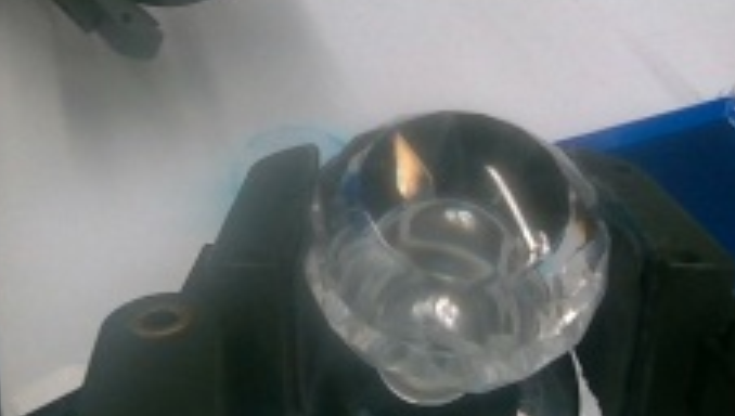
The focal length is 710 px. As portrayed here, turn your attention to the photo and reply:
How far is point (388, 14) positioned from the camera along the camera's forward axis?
0.316 m

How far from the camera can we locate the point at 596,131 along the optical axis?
255mm

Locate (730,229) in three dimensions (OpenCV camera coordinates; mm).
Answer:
(120, 7, 231)

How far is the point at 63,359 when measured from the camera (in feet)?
0.687

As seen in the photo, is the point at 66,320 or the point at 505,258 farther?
the point at 66,320

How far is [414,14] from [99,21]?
0.479 ft

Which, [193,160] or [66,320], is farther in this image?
[193,160]

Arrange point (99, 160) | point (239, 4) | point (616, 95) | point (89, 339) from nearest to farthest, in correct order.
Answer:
point (89, 339) → point (99, 160) → point (616, 95) → point (239, 4)

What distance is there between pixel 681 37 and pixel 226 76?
8.03 inches

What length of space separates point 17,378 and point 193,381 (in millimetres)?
169

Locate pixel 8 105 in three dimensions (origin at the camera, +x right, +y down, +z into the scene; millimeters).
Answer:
(-138, -40, 273)

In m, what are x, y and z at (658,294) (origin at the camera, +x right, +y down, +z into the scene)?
(0.031, 0.009, 0.074)

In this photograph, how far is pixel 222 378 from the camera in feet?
0.210

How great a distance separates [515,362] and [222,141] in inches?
8.11

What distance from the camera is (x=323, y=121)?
0.897 ft

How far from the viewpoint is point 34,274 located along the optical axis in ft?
0.743

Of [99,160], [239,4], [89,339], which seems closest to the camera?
[89,339]

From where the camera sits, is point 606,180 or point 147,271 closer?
point 606,180

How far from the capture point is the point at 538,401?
0.095 meters

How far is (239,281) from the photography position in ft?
0.247

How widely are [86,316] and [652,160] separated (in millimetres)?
195

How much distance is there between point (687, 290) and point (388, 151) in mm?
37

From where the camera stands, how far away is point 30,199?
9.63 inches
